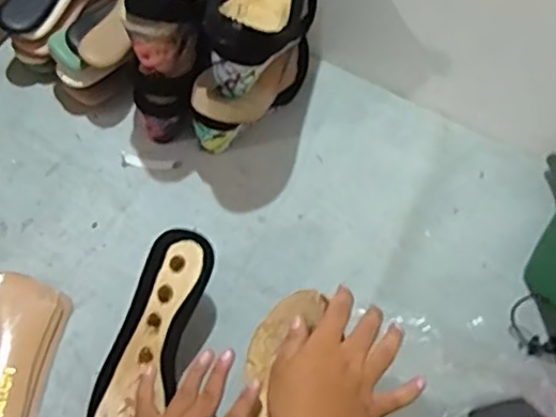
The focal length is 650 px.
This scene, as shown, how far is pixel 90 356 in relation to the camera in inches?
25.22

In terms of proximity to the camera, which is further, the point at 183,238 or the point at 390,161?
the point at 390,161

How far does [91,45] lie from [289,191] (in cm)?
28.7

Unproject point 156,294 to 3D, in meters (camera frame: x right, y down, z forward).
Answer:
(-0.115, 0.081, 0.613)

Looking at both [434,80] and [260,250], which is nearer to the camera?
[260,250]

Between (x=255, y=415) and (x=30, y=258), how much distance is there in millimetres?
291

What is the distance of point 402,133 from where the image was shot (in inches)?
33.68

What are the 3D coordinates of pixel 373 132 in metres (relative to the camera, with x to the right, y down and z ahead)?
(0.117, -0.098, 0.848)

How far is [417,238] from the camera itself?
0.782 meters

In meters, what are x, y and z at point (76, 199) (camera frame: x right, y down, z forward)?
(-0.232, -0.010, 0.728)

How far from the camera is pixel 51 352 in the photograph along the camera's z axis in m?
0.634

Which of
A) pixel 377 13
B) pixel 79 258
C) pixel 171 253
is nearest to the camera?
pixel 171 253

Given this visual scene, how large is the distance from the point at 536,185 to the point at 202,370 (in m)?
0.477

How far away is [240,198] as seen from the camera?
761 mm

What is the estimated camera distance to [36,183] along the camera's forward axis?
28.65 inches

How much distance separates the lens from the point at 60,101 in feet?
2.570

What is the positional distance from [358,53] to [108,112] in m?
0.333

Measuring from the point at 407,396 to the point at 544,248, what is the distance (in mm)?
301

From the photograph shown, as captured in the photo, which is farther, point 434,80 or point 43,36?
point 434,80

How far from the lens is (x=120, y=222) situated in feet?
2.377

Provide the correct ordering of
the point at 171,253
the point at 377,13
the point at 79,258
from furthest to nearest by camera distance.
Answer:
the point at 377,13 → the point at 79,258 → the point at 171,253

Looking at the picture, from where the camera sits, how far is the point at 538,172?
2.727ft
